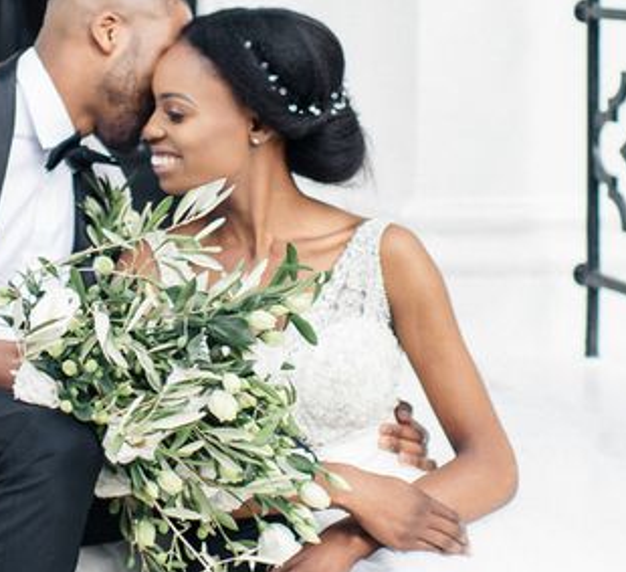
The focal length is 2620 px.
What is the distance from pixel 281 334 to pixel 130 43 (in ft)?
1.89

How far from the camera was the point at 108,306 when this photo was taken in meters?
3.56

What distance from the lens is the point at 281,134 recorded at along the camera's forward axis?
3953 mm

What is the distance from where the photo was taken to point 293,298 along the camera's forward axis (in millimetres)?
3546

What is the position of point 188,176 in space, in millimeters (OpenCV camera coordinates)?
(-184, -162, 3885)

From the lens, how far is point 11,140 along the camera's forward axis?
4.01 meters

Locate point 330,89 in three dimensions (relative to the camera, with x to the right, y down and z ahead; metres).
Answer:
(0.03, -0.29, 3.94)

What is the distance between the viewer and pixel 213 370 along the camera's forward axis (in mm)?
3511

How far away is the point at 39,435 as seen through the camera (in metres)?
3.63

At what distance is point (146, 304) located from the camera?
3542mm

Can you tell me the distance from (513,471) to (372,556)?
27 cm

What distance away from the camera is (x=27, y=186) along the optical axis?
13.2 ft

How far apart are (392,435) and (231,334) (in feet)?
1.68

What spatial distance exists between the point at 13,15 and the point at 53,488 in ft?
7.90

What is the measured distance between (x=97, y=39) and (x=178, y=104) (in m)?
0.20

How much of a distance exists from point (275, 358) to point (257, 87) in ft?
1.31

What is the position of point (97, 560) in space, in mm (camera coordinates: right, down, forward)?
(-323, 412, 3924)

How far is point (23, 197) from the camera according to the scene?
4.03 meters
